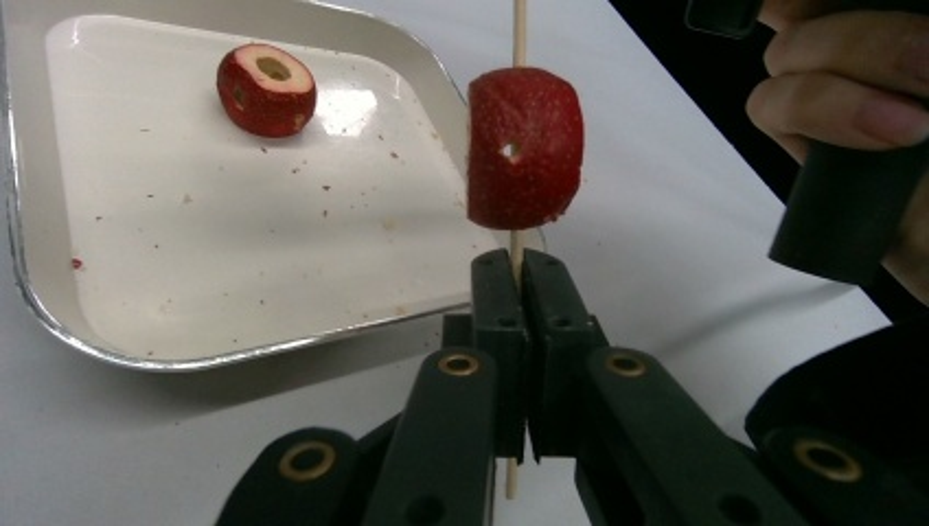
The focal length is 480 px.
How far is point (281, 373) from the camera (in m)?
0.127
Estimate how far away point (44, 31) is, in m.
0.147
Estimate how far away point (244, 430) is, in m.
0.115
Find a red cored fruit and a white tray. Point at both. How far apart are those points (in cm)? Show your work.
Red cored fruit: at (266, 84), depth ≈ 15.2 cm
White tray: at (253, 246), depth ≈ 14.1 cm
Difference across the image ≈ 5.3 cm
Depth difference = 15.2 - 14.1 = 1.1 cm
Total distance = √(difference across the image² + depth difference²) = √(5.3² + 1.1²) = 5.4 cm
